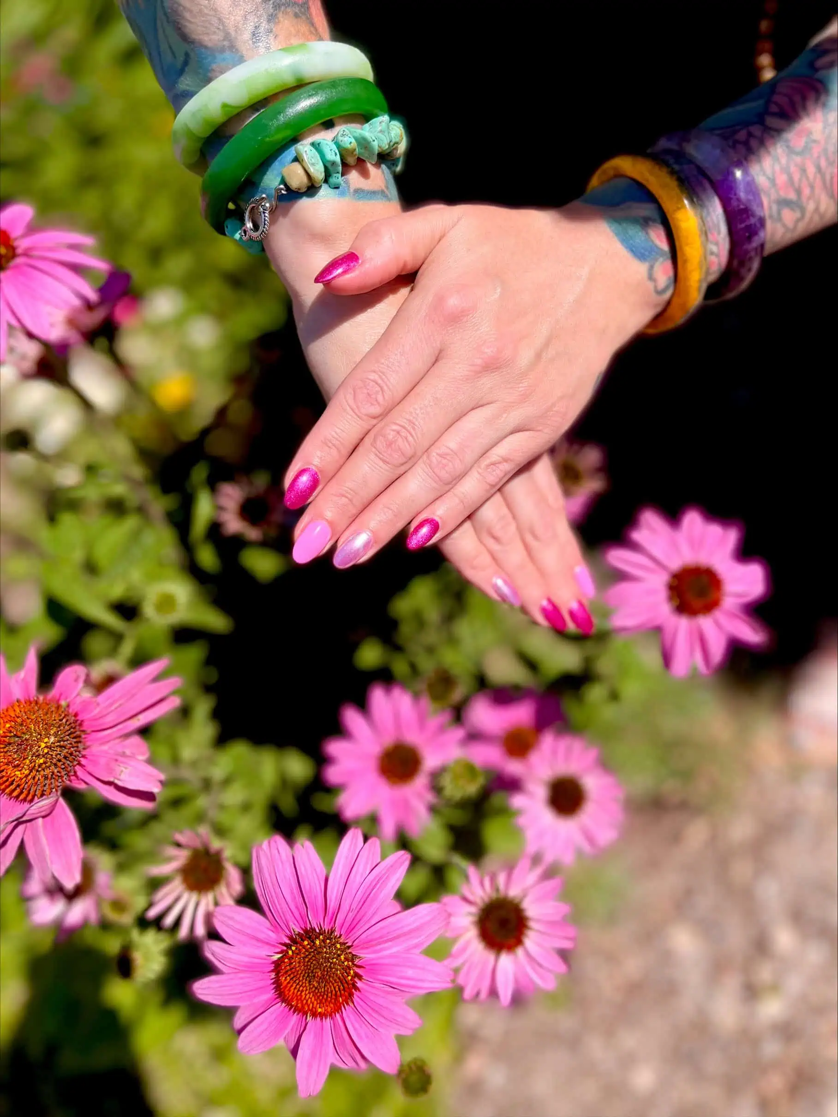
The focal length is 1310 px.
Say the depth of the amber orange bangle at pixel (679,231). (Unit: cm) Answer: ~50.9cm.
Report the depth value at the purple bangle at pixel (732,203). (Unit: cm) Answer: ~51.8cm.
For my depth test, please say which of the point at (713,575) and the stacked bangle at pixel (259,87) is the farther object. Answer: The point at (713,575).
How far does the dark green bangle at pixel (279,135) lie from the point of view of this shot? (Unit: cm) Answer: ~46.6cm.
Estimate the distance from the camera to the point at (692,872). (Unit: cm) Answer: ~69.9cm.
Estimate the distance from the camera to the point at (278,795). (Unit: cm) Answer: ~60.1cm.
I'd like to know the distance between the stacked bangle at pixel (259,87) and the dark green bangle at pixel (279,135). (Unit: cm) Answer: ~1.9cm.
